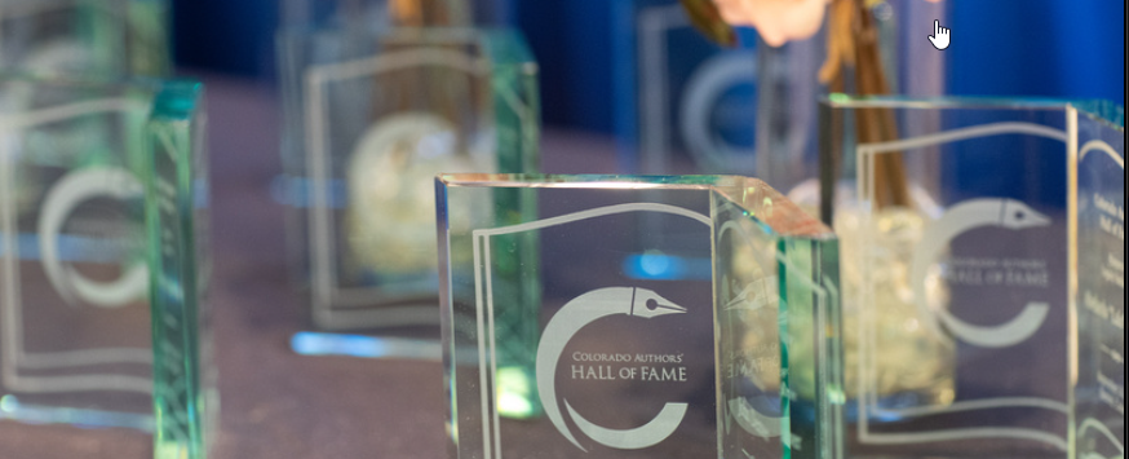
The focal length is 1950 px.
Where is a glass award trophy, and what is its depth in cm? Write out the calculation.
Location: (393, 160)
Edge pixels: (313, 352), (445, 29)
Size in the image = sqrt((445 - 313)^2 + (352 - 29)^2) = 349 px
Real size ≈ 18.5 cm
Distance = focal length * real size / size in the image = 1950 * 18.5 / 349 = 103.4 cm
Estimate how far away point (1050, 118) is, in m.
0.836
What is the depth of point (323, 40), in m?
1.024
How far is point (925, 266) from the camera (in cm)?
85.7
